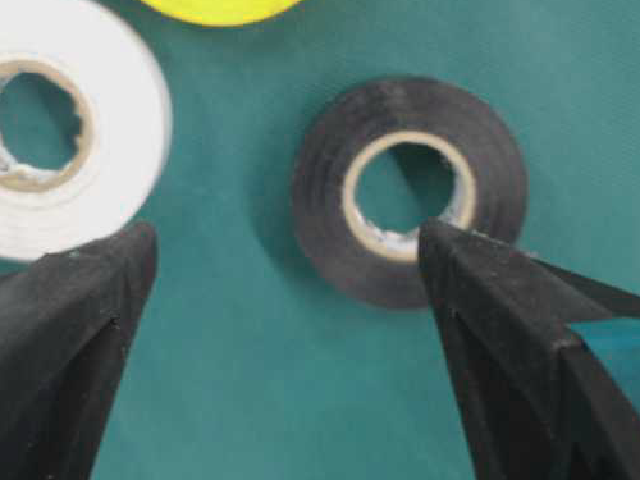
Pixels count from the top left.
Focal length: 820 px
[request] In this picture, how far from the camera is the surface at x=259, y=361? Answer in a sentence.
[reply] The camera sees the surface at x=259, y=361 at a depth of 26.2 centimetres.
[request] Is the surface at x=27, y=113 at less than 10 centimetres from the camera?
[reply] No
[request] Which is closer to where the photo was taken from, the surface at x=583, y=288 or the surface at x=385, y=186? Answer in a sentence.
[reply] The surface at x=583, y=288 and the surface at x=385, y=186 differ in depth, and the closer of them is the surface at x=583, y=288.
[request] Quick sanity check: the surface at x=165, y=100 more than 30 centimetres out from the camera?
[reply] No
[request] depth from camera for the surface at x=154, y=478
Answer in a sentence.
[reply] In camera coordinates, the surface at x=154, y=478 has a depth of 27.0 centimetres.
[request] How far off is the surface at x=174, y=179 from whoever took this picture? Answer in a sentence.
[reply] Seen from the camera, the surface at x=174, y=179 lies at a depth of 24.7 centimetres.
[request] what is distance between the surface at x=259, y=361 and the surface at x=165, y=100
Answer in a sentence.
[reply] Measured point to point, the surface at x=259, y=361 and the surface at x=165, y=100 are 8.8 centimetres apart.
